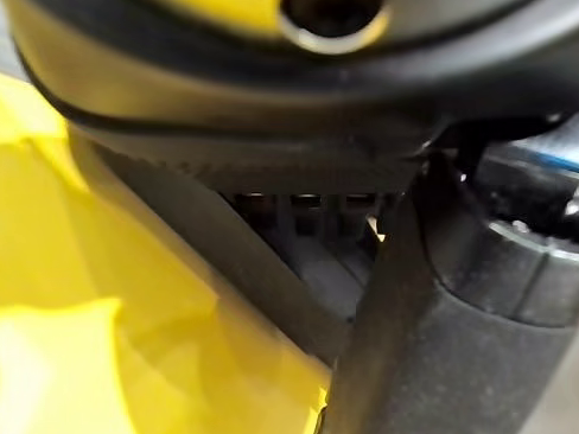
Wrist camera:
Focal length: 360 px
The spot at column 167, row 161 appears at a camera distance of 0.066 m.
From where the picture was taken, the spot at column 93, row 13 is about 0.046 m away.
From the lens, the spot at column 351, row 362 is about 0.068 m away.
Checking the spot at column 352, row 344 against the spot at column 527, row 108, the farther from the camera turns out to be the spot at column 352, row 344.
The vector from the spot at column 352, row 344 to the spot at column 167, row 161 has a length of 0.048 m.
